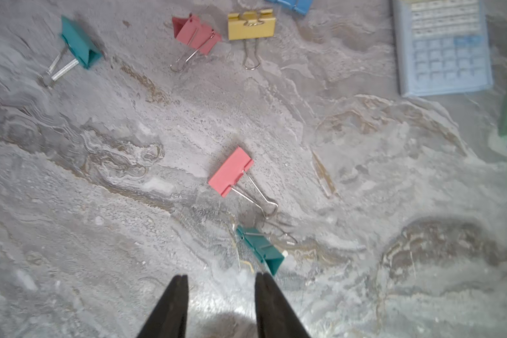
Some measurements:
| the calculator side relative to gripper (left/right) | right |
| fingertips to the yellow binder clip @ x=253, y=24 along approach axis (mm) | 209 |
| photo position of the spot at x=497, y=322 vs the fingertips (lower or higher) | lower |
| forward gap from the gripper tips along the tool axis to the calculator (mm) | 192 |
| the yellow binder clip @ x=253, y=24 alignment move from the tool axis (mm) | right by 35, up by 104 |
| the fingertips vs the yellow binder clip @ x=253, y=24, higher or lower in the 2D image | lower |
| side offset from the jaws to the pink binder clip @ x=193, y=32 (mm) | left by 28 |
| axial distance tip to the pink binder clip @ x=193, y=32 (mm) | 185 |
